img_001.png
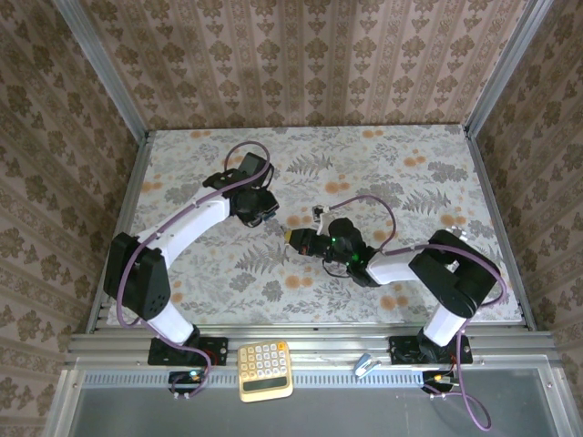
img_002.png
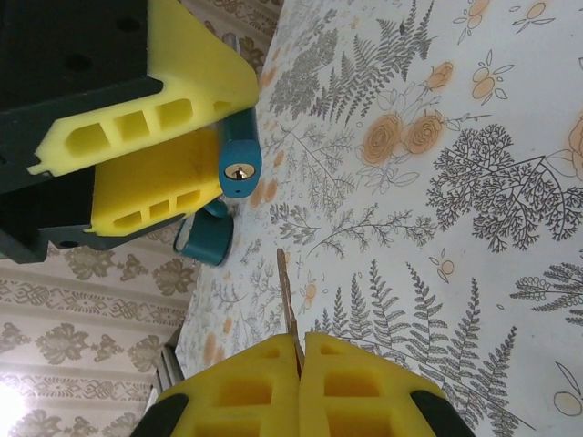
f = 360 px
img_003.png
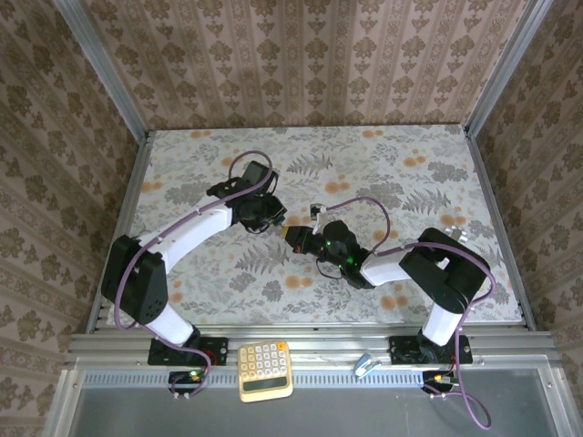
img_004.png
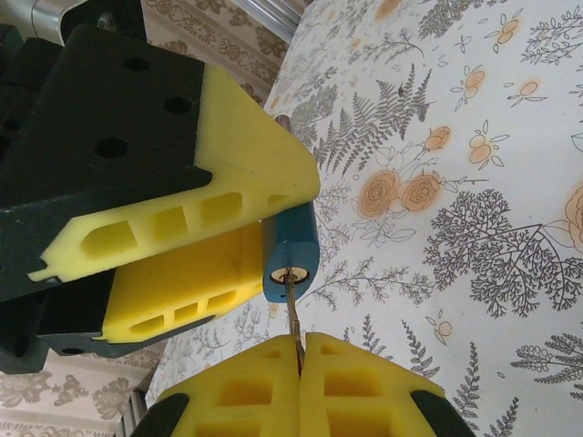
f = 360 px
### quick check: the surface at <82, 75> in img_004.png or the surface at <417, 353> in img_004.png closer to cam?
the surface at <82, 75> in img_004.png

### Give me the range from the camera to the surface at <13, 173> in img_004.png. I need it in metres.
~0.057 metres

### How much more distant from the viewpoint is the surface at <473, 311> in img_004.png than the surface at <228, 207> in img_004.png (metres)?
~0.091 metres

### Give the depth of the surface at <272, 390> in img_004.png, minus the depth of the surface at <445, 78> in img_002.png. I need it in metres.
-0.157 metres

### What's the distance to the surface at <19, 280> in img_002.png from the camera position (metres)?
~0.531 metres

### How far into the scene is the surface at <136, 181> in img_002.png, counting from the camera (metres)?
~0.130 metres

